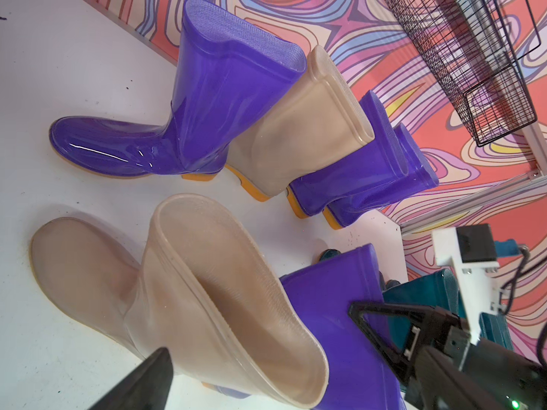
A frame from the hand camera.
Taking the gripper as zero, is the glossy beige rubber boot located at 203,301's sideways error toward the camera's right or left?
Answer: left
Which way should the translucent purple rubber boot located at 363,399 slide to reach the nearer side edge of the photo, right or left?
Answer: right
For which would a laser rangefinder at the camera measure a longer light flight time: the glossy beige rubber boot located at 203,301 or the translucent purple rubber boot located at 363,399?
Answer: the translucent purple rubber boot
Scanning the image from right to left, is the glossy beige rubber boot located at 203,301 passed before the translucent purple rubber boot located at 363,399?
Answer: no
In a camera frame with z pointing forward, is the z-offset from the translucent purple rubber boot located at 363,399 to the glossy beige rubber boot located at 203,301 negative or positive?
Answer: negative
